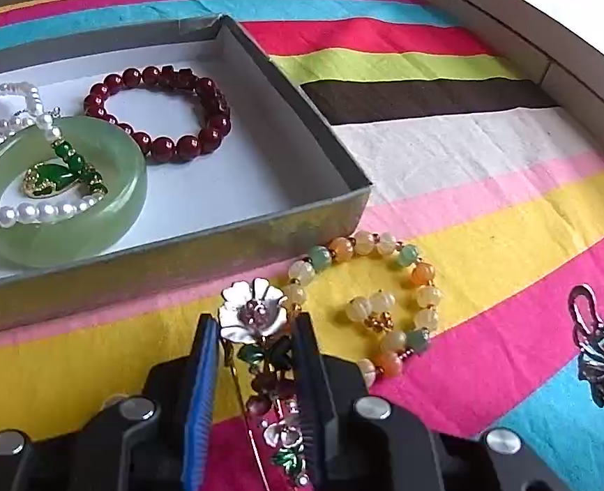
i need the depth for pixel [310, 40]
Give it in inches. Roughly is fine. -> Around 12 in.
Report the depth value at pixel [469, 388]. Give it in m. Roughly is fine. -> Around 0.15 m.
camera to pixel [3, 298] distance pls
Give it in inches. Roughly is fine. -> Around 4 in.
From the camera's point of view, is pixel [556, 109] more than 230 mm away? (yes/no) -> Yes.
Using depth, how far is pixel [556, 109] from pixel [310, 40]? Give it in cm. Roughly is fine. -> Around 24 cm.
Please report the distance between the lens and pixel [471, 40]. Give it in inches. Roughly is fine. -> Around 16 in.
